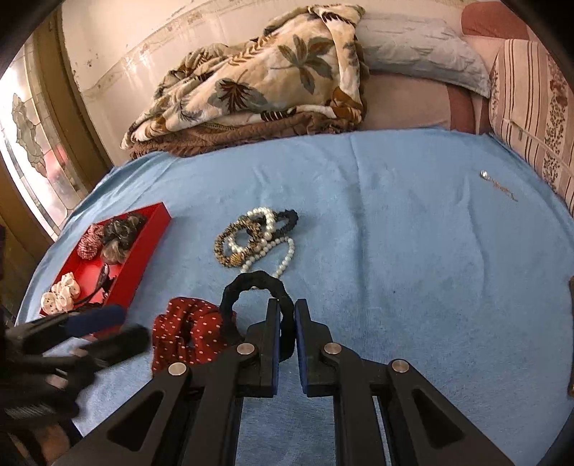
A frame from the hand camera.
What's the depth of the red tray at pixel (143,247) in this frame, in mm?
Roughly 261 millimetres.

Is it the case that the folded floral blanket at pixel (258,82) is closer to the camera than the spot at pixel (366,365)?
No.

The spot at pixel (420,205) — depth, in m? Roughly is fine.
It's roughly 0.23 metres from the lens.

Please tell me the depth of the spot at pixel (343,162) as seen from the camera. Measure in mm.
Looks like 338 millimetres.

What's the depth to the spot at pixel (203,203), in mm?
Somewhere near 341 millimetres.

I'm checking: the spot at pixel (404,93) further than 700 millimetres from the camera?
No.

